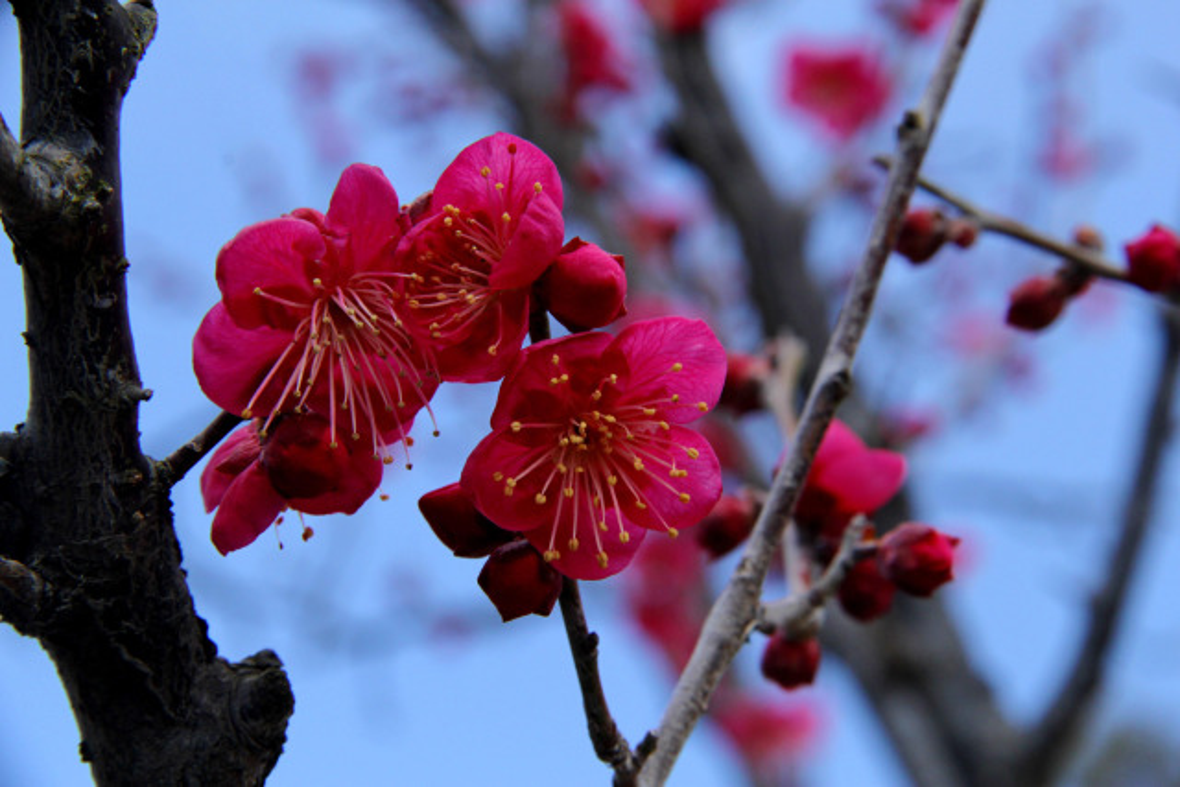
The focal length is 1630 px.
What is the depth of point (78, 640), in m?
0.143
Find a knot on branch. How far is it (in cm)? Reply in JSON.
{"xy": [260, 701], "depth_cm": 14.5}
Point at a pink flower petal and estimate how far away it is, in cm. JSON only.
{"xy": [504, 170], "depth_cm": 16.1}
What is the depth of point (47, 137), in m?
0.135
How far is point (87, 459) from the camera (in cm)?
13.9
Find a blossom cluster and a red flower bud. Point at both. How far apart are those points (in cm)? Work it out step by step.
Blossom cluster: at (467, 321), depth ≈ 15.6 cm
Red flower bud: at (585, 286), depth ≈ 14.8 cm
Offset in the image plane ≈ 1.2 cm
Depth offset = 15.6 - 14.8 = 0.8 cm
Total distance = sqrt(offset in the image plane^2 + depth offset^2) = sqrt(1.2^2 + 0.8^2) = 1.4 cm
